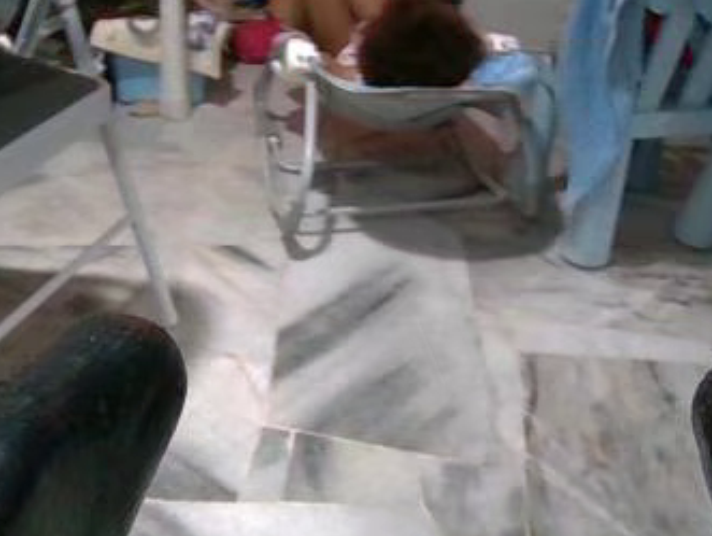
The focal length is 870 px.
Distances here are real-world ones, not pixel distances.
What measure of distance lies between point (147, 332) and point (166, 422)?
11 millimetres

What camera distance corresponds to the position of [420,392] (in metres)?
1.198

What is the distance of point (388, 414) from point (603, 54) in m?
0.630

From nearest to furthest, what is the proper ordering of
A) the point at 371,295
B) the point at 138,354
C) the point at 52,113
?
1. the point at 138,354
2. the point at 52,113
3. the point at 371,295

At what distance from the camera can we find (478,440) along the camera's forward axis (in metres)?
1.126

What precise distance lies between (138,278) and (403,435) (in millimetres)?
515

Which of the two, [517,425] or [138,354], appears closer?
[138,354]

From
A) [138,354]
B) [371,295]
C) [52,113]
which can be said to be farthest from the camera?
[371,295]

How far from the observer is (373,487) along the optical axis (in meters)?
1.048

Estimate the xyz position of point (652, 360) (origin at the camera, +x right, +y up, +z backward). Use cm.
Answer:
(44.2, -13.9, -128.9)

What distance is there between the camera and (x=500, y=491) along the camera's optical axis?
105.4 cm

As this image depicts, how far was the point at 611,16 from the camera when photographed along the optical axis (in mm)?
1268

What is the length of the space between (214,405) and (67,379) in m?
1.093

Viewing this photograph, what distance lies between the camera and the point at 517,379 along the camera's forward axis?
4.046 ft

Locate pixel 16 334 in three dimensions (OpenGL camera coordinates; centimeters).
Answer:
(-49.0, -9.7, -124.2)

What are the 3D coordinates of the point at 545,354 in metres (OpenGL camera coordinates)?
(0.280, -0.129, -1.283)

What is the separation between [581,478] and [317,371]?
0.386 m

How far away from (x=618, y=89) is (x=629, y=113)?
43mm

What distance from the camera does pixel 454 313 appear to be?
1354 millimetres

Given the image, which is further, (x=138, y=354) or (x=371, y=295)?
(x=371, y=295)

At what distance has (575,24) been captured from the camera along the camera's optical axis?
136.0 centimetres

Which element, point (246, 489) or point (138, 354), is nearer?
point (138, 354)

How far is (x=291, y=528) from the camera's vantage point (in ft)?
3.248
